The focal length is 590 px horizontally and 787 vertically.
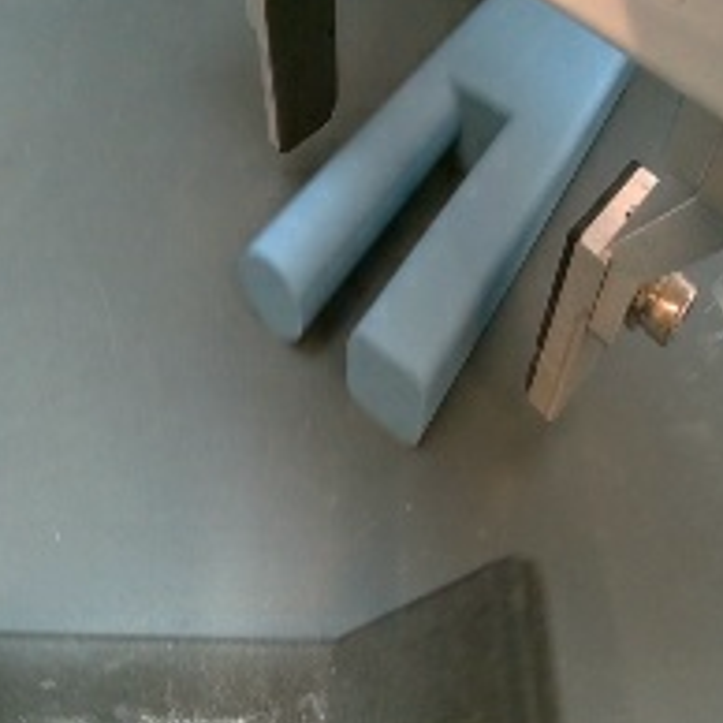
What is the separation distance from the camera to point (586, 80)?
174mm

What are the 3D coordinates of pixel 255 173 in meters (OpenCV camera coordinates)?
(-0.032, -0.042, 0.174)

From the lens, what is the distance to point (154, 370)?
0.460 feet

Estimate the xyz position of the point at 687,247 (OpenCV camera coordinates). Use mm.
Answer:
(50, -13, 88)

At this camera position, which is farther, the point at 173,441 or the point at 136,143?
the point at 136,143

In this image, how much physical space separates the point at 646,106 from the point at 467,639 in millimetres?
177

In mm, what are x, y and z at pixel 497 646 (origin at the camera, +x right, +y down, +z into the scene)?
(19, 29, 80)

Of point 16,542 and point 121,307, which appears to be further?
point 121,307

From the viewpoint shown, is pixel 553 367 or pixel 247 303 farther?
pixel 247 303

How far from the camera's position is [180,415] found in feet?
0.443

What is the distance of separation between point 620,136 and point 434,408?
0.384ft

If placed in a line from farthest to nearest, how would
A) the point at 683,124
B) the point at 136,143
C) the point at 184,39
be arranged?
the point at 184,39
the point at 136,143
the point at 683,124

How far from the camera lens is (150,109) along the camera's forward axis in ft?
0.610

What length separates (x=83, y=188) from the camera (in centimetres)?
16.7

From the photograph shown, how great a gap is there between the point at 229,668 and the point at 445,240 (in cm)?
8.4

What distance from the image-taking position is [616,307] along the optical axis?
3.86 inches

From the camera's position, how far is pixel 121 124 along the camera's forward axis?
182 mm

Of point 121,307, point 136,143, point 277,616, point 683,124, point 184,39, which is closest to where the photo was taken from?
point 683,124

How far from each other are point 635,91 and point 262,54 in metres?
0.141

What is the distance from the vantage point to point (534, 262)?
0.164 meters

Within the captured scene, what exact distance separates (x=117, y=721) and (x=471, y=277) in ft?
0.315

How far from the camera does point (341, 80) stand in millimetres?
199

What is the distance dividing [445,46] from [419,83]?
18mm
